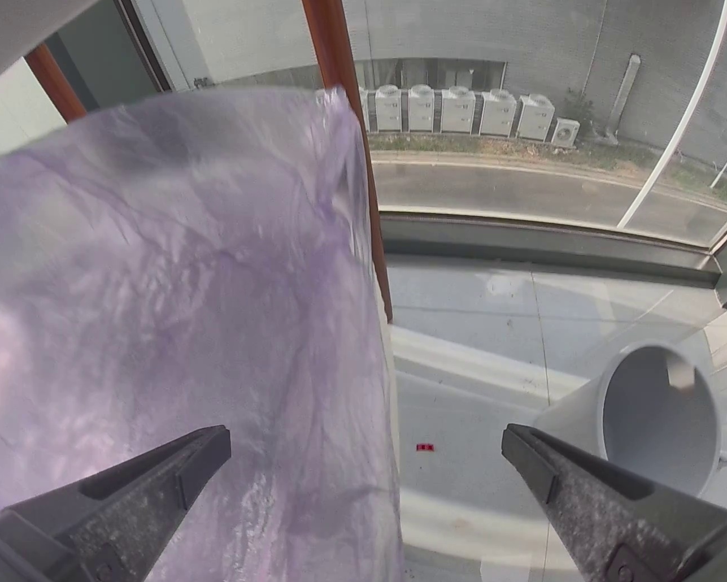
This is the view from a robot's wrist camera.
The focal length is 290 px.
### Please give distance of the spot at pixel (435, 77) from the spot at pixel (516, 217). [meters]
0.369 m

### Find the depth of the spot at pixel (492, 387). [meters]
0.503 m

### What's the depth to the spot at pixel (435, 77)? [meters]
0.407 m

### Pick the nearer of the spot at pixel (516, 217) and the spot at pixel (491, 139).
the spot at pixel (491, 139)

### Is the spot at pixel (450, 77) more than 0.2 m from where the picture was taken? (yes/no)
yes

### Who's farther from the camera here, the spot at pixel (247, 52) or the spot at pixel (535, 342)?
the spot at pixel (535, 342)

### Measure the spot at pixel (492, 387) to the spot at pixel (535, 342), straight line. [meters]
0.134 m

